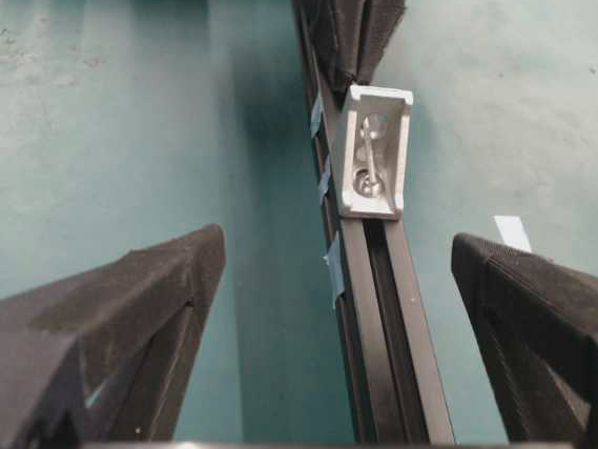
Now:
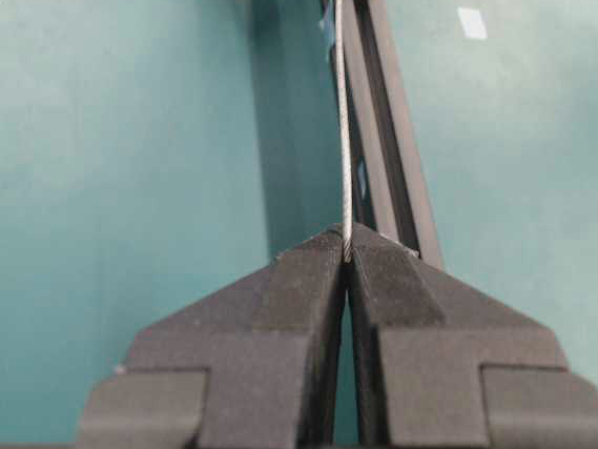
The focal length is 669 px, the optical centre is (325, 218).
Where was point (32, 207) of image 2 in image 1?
out of view
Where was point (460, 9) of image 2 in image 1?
[497, 218]
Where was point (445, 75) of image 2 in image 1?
hidden
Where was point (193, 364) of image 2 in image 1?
moved
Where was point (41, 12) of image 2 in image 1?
out of view
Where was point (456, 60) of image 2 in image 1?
hidden
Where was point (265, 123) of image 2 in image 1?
[248, 396]
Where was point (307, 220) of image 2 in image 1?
out of view
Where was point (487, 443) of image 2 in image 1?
moved
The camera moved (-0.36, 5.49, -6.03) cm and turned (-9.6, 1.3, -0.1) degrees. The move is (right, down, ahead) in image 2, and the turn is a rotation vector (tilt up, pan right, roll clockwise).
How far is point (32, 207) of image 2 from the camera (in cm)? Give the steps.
In image 1: out of view, so can't triangulate
Depth ≈ 22.0 cm
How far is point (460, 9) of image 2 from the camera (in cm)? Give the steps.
In image 1: (497, 218)
Lens distortion: small
With the camera's turn undone = (497, 218) rotated by (9.6, -1.3, 0.1) degrees = (483, 105)
Disparity in y = 105 − 9 = 96 px
Pixels from centre = 105 − 218 = -113 px
Depth = (focal length × move down − pixels from centre × move ahead) ÷ disparity = (669 × 5.49 − (-113) × (-6.03)) ÷ 96 = (3672.81 − 681.39) ÷ 96 = 2991.42 ÷ 96 = 31.2 cm
